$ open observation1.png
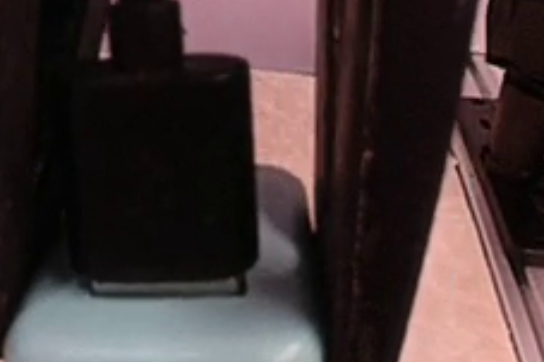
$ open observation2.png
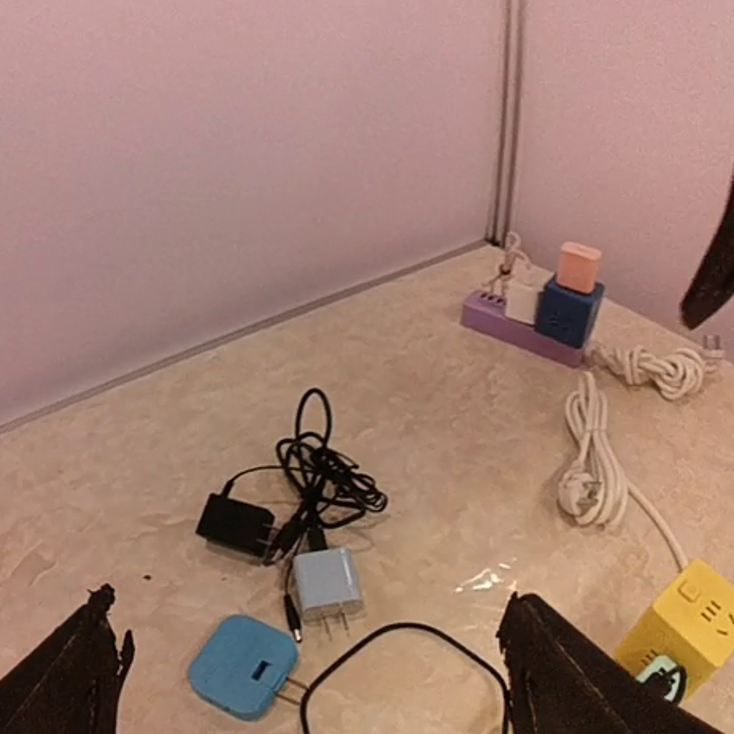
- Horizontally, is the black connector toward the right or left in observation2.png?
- Left
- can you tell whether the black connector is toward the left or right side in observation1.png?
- Left
